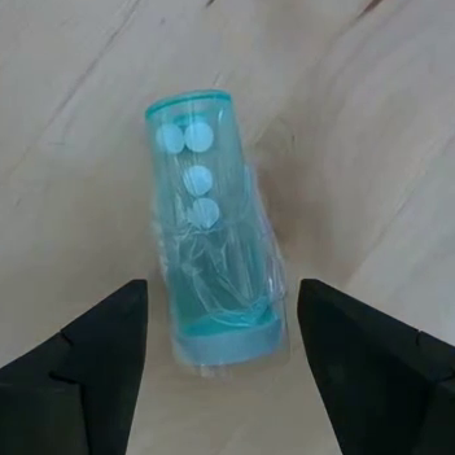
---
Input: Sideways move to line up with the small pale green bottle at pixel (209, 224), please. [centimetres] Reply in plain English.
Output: Measured sideways from the fingers, the position of the small pale green bottle at pixel (209, 224) is 0.3 cm to the left.
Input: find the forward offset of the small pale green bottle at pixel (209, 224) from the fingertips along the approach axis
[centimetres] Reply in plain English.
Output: Only counting the approach direction, the small pale green bottle at pixel (209, 224) is forward of the fingertip plane by 0.8 cm.
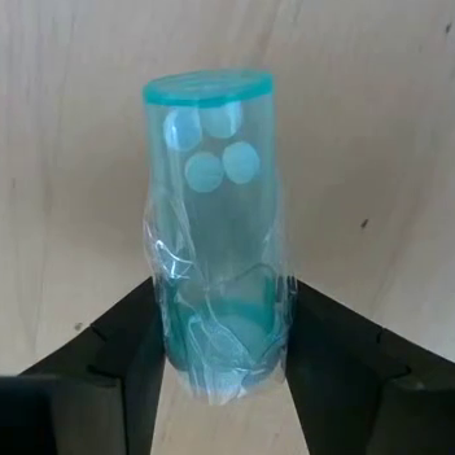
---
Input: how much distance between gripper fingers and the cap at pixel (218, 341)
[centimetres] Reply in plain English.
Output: The cap at pixel (218, 341) is located 2.3 cm from the end effector's fingertips.
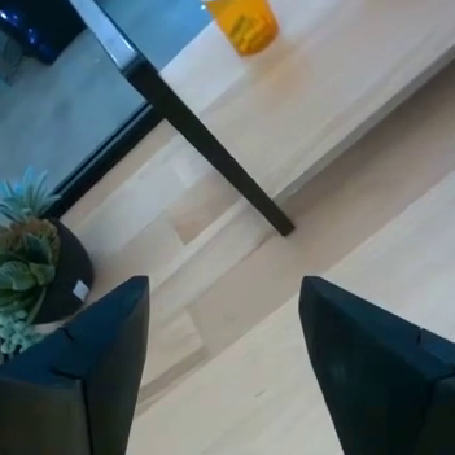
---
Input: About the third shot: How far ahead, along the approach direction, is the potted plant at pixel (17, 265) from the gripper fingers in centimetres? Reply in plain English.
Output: The remaining forward travel before the fingers are even with the potted plant at pixel (17, 265) is 20.1 cm.
